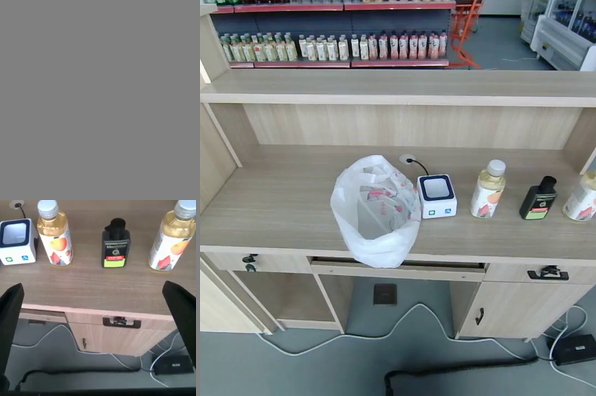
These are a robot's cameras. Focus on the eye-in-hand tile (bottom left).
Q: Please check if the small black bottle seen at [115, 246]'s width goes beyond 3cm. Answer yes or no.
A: Yes
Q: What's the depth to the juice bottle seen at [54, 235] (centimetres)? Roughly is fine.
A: The camera is 38cm from the juice bottle seen at [54, 235].
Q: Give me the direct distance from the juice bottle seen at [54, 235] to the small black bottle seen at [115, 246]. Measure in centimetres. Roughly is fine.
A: Close to 14cm.
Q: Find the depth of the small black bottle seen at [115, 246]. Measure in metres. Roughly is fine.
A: About 0.39m from the camera.
